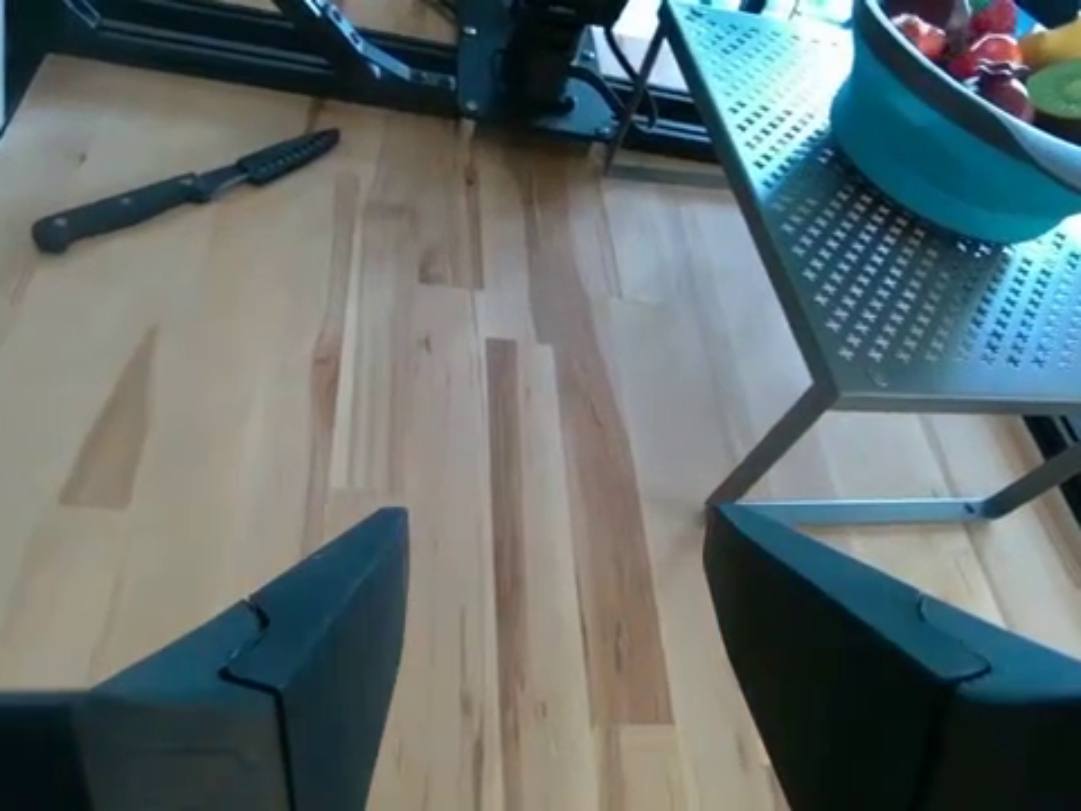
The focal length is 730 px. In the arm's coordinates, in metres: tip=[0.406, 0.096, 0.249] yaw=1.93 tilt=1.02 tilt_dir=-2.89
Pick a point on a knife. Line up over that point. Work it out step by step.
Knife: at (109, 215)
Where the gripper would land: (428, 807)
Offset right in the picture ~ -0.216 m
Offset up in the picture ~ 0.307 m
Picture right, in the arm's axes = (cos(yaw), sin(yaw)) = (cos(1.93), sin(1.93)) = (-0.352, 0.936)
Picture up, in the arm's axes = (-sin(yaw), cos(yaw)) = (-0.936, -0.352)
Move = offset right * picture right + offset up * picture up = -0.216 * (-0.352, 0.936) + 0.307 * (-0.936, -0.352) = (-0.211, -0.310) m
Target = tip + move = (0.406, 0.096) + (-0.211, -0.310) = (0.195, -0.214) m
Length of the move = sqrt((-0.211)**2 + (-0.310)**2) = 0.375 m
Already lined up (within 0.02 m)? 0.375 >= 0.02, so no
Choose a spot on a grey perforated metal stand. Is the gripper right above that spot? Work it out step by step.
Grey perforated metal stand: at (949, 325)
Where the gripper would land: (428, 807)
Offset right in the picture ~ 0.233 m
Offset up in the picture ~ 0.197 m
Picture right, in the arm's axes = (cos(yaw), sin(yaw)) = (cos(1.93), sin(1.93)) = (-0.352, 0.936)
Picture up, in the arm's axes = (-sin(yaw), cos(yaw)) = (-0.936, -0.352)
Move = offset right * picture right + offset up * picture up = 0.233 * (-0.352, 0.936) + 0.197 * (-0.936, -0.352) = (-0.266, 0.149) m
Target = tip + move = (0.406, 0.096) + (-0.266, 0.149) = (0.140, 0.245) m
Length of the move = sqrt((-0.266)**2 + 0.149**2) = 0.305 m
Lined up (within 0.02 m)? 0.305 >= 0.02, so no
